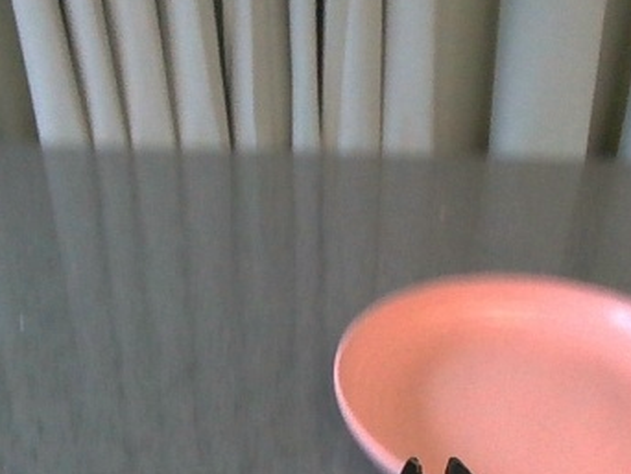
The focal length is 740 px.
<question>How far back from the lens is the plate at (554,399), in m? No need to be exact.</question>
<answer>0.36</answer>
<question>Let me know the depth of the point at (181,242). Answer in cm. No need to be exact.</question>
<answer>54</answer>
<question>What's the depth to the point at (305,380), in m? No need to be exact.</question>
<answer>0.38</answer>
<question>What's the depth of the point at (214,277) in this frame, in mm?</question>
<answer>491</answer>
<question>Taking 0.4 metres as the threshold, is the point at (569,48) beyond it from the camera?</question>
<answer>yes</answer>
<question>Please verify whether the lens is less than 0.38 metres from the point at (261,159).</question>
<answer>no</answer>
